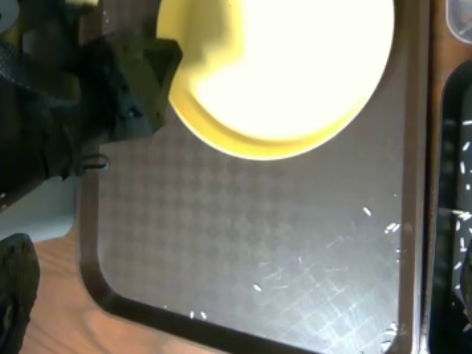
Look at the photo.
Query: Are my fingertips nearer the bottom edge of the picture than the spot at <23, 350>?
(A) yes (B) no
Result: B
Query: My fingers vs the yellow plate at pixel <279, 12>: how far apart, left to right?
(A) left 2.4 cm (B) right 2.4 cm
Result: B
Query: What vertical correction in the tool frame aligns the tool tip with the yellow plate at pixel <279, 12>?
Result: Up 0.8 cm.
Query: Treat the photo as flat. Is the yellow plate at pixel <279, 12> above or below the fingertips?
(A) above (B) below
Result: A
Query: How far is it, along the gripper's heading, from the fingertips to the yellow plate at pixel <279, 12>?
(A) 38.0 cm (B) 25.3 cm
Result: B
